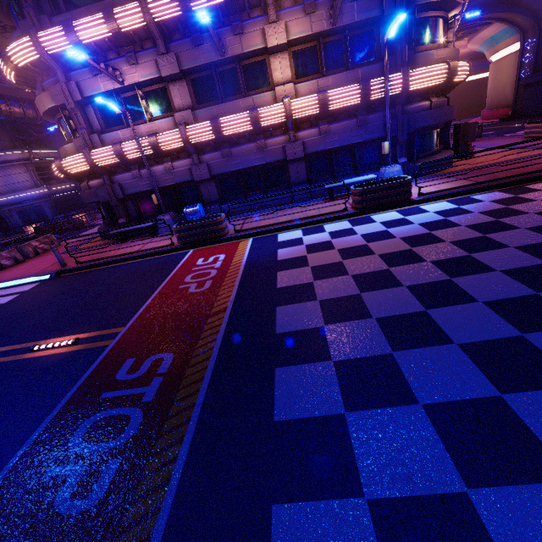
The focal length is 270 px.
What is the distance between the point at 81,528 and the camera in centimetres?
286

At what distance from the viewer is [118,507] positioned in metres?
2.97

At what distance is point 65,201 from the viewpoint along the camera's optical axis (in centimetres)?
3962

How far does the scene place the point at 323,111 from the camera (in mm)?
12375

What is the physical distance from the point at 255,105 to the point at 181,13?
4.39 m

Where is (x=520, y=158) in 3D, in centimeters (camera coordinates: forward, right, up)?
(1303, 1199, 540)

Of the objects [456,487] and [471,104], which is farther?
[471,104]

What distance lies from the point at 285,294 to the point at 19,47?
16.1 m

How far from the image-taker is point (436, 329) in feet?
14.3

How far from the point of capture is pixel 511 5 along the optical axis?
29266 mm

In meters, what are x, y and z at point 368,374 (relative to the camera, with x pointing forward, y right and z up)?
(3.85, 1.39, -1.48)

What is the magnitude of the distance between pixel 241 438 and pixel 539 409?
3377 millimetres

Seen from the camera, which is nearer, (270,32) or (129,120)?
(270,32)

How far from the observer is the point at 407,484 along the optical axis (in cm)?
261

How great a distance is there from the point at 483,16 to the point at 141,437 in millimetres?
49070

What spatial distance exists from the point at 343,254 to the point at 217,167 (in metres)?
9.47

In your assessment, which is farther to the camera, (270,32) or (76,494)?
(270,32)

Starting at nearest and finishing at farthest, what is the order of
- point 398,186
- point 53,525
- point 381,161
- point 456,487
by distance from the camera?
1. point 456,487
2. point 53,525
3. point 398,186
4. point 381,161

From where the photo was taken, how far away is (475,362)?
3.66 meters

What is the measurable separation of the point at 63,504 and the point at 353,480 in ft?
10.8

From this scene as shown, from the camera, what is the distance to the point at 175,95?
43.6ft

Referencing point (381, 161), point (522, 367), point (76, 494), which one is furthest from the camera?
point (381, 161)

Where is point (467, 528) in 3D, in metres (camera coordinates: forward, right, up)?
(2.26, 1.64, -2.14)
